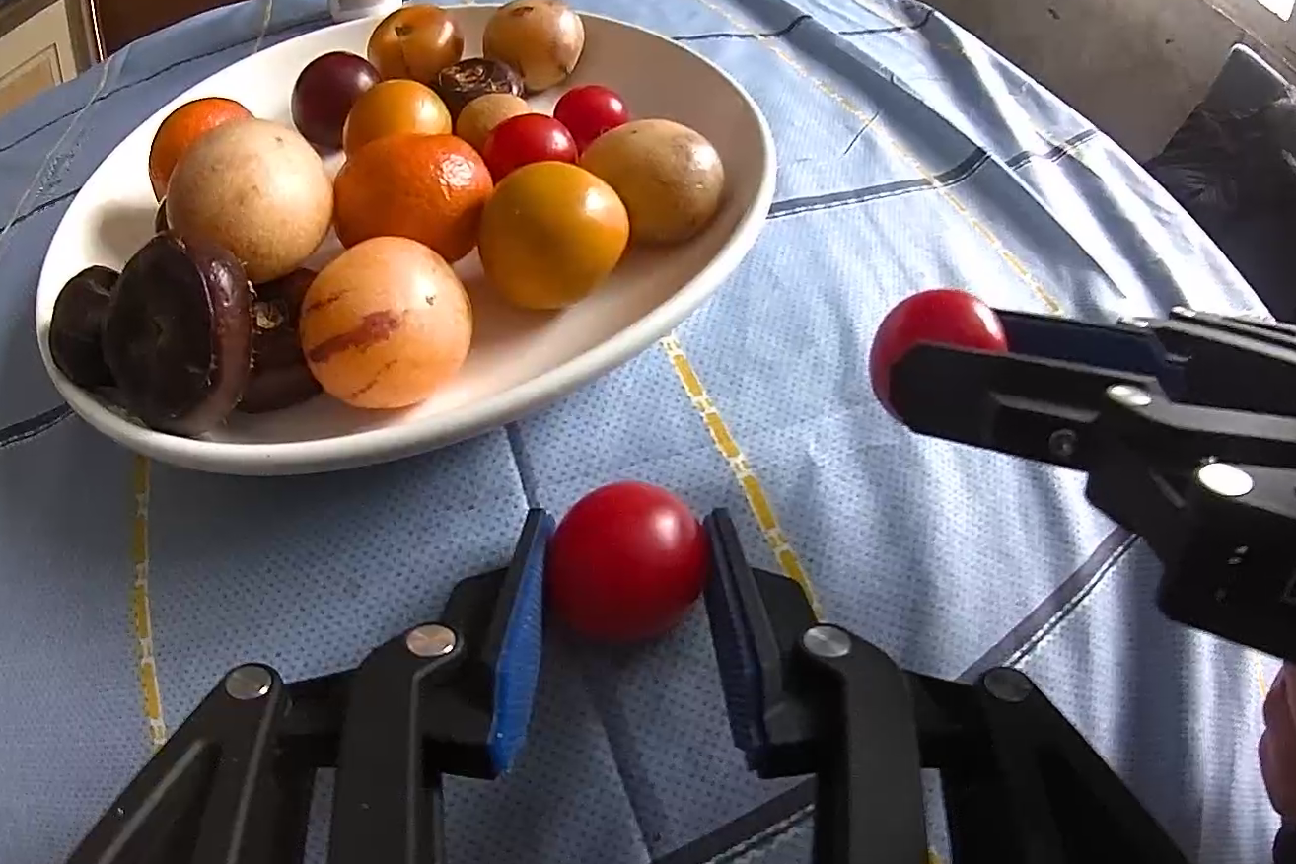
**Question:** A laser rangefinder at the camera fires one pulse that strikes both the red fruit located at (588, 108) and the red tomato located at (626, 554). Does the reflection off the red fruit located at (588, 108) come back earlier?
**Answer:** No

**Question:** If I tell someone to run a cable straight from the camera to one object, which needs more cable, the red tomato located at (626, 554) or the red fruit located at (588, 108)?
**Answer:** The red fruit

